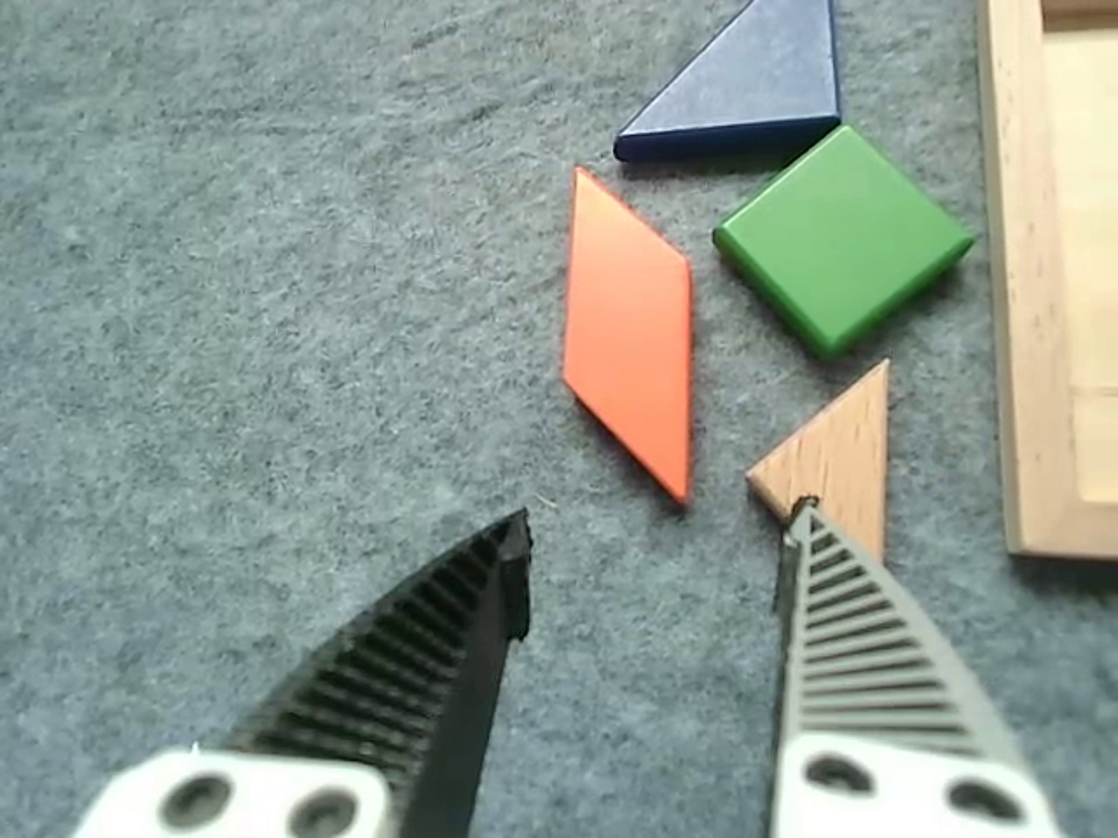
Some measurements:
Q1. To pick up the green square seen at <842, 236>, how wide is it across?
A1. 3.5 cm

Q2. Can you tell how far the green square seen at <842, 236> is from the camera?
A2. 15.4 cm

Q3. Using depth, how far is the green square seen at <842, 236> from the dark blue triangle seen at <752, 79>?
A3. 4.0 cm

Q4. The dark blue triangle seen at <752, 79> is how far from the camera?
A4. 16.6 cm

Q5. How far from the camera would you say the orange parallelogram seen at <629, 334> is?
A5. 15.8 cm

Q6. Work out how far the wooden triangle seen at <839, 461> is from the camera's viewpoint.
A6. 14.6 cm

